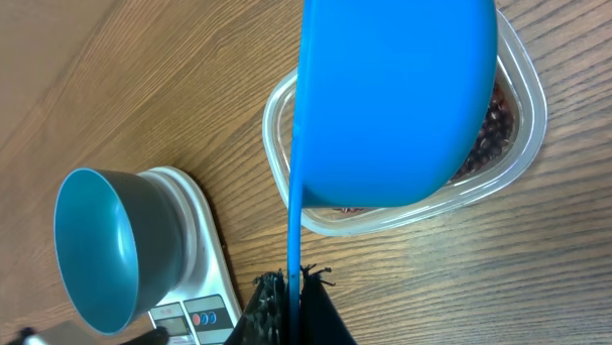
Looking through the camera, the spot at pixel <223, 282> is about 34cm away.
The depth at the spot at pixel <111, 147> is 48cm.
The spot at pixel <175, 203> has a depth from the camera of 35cm.
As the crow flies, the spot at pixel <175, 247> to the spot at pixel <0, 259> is 76cm.
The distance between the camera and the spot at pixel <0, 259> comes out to 77cm.
